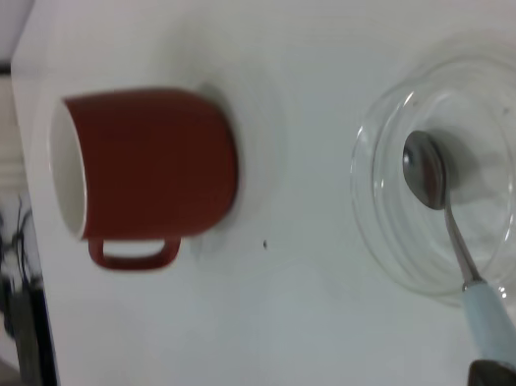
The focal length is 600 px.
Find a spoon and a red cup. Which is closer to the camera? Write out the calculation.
Spoon: at (495, 336), depth ≈ 13.2 cm
Red cup: at (143, 159), depth ≈ 31.5 cm
Compare the depths: 13.2 < 31.5
Closer: spoon
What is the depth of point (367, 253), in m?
0.267
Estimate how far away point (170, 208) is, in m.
0.332
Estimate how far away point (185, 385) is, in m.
0.474
